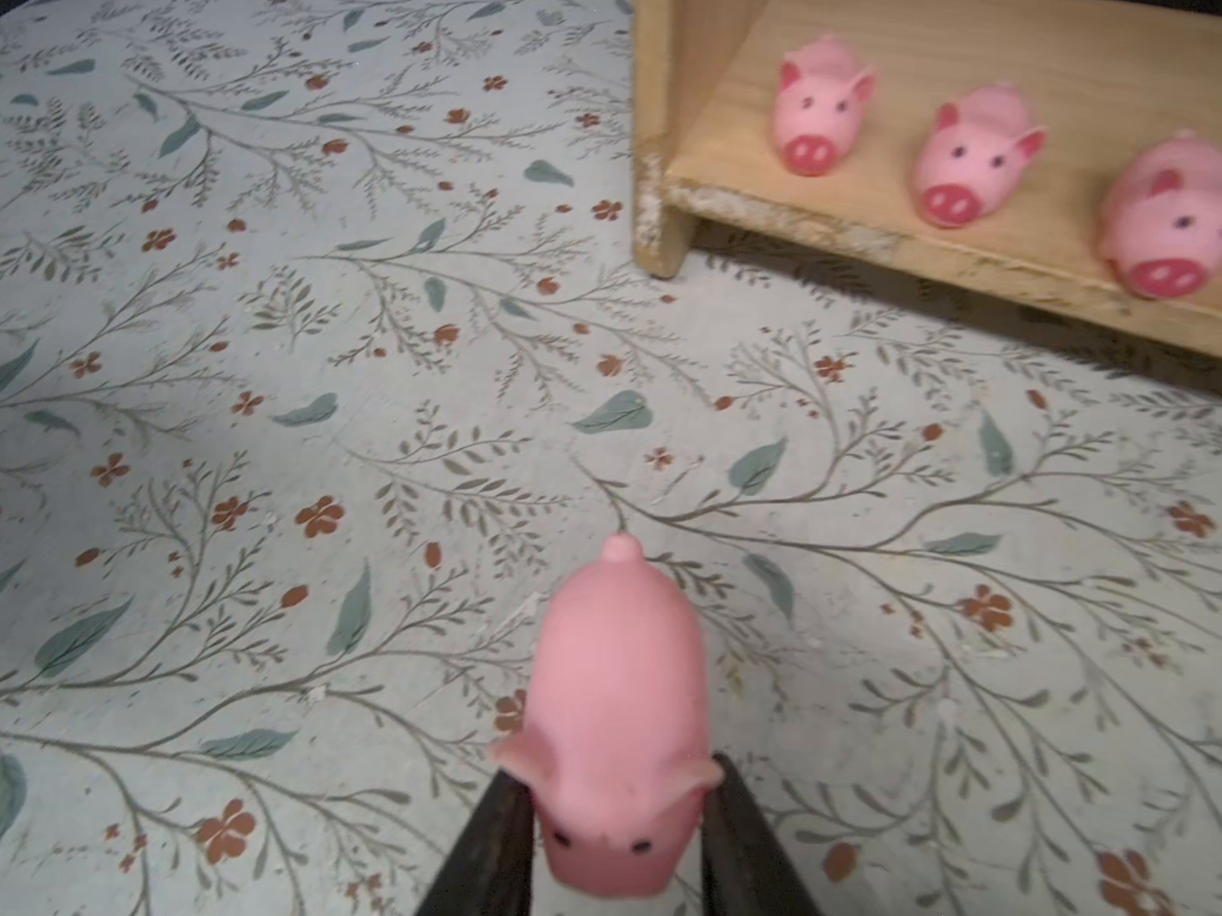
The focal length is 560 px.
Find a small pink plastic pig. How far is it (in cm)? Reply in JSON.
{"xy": [611, 759], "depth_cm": 8.0}
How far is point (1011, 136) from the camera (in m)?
0.172
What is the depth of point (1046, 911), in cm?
15.4
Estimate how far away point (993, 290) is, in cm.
19.1
